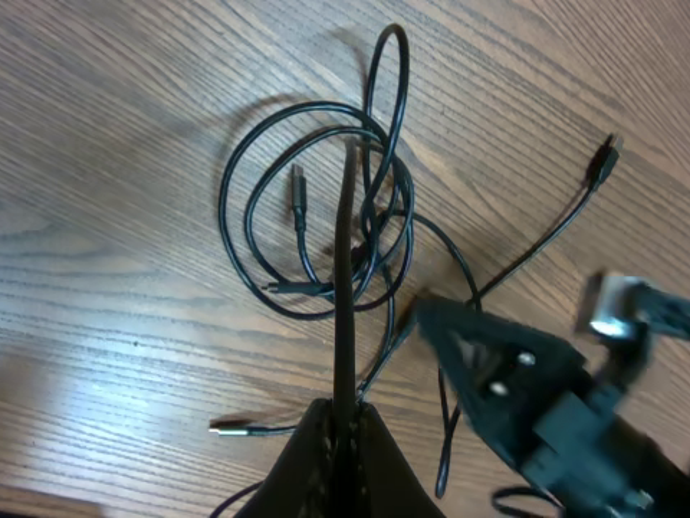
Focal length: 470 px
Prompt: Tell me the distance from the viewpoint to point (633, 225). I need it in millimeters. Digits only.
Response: 417

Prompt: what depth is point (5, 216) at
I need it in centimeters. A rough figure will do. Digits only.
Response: 27

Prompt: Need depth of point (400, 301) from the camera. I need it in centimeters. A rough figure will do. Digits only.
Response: 37

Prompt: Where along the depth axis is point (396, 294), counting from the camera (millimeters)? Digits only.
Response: 362

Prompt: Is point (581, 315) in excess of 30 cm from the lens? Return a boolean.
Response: true

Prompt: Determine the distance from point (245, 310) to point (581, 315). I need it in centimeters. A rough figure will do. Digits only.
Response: 31

